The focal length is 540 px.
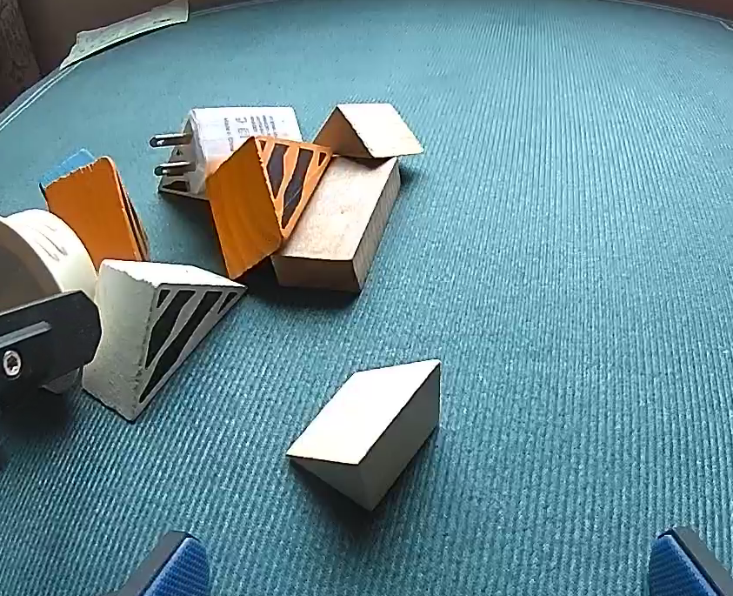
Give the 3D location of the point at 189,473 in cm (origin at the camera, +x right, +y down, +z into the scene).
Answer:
(-4.8, 4.4, 13.0)

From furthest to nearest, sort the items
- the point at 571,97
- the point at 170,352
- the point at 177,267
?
the point at 571,97
the point at 177,267
the point at 170,352

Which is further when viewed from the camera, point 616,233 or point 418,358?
point 616,233

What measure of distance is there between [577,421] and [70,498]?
5.55 inches

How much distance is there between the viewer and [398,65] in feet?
0.976

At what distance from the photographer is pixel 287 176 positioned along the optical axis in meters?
0.173

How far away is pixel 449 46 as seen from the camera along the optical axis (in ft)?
1.038

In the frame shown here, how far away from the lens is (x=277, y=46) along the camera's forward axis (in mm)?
357

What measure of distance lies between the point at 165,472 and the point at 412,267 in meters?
0.097

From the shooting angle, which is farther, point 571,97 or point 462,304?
point 571,97

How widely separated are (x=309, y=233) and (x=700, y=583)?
0.143 metres

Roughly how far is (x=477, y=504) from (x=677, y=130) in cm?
21.2

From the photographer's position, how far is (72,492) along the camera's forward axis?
130 millimetres

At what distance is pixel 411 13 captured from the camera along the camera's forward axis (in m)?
0.379

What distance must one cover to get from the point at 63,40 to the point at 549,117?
701mm

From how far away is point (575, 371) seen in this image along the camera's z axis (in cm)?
13.5

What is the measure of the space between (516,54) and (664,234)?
18.3 centimetres

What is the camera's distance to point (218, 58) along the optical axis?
0.360 m

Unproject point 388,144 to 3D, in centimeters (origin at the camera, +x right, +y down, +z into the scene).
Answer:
(0.7, -5.8, 19.8)

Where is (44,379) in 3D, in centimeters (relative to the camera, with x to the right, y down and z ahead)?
(-7.6, 1.6, 10.8)

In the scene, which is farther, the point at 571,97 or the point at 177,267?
the point at 571,97

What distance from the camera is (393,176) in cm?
19.4

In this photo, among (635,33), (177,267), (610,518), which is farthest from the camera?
(635,33)
